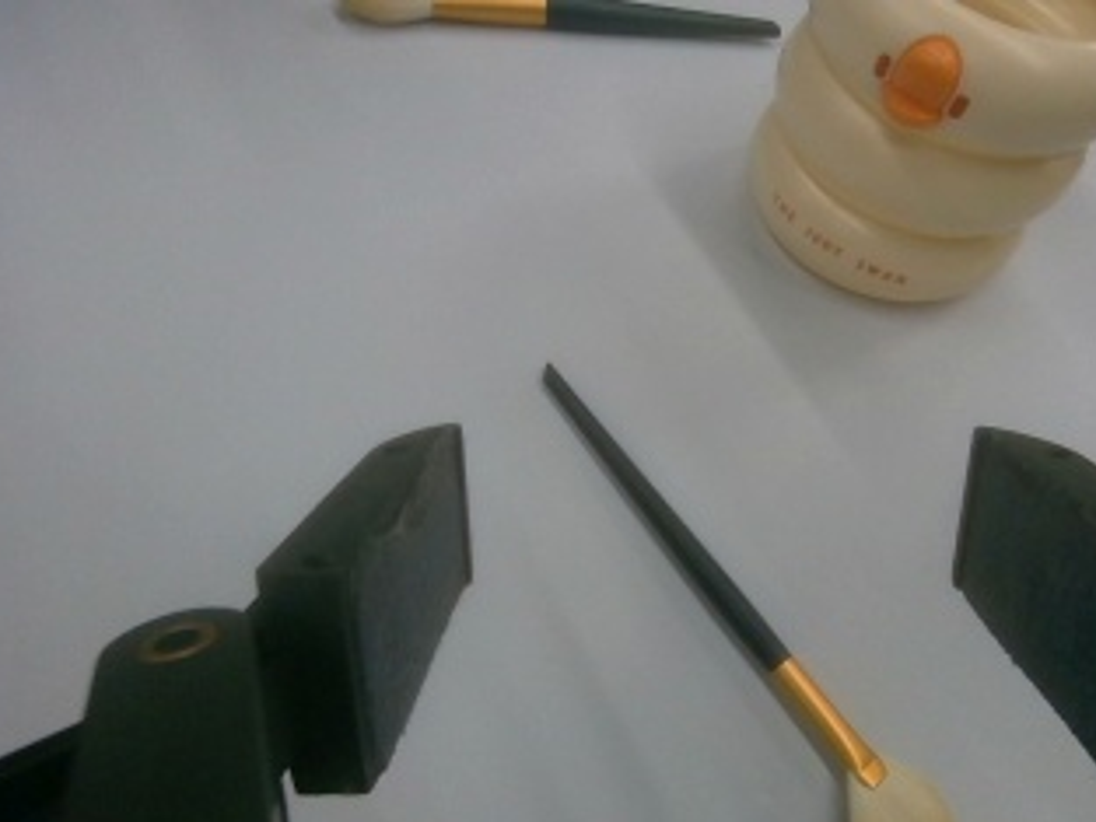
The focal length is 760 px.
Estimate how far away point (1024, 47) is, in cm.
18.8
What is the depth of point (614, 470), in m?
0.218
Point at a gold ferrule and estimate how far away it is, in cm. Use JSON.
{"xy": [859, 757], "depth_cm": 18.5}
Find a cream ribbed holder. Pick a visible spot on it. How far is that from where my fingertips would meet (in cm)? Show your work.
Where the fingertips would meet: pixel (703, 464), depth ≈ 11.2 cm
Cream ribbed holder: pixel (947, 99), depth ≈ 19.4 cm
Ahead = object depth − fingertip depth = 19.4 − 11.2 = 8.2 cm
Right of the fingertips ≈ 6.9 cm
Down from the fingertips ≈ -8.9 cm
Distance = √(ahead² + right² + down²) = √(8.2² + 6.9² + (-8.9)²) = 13.9 cm
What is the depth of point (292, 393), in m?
0.214
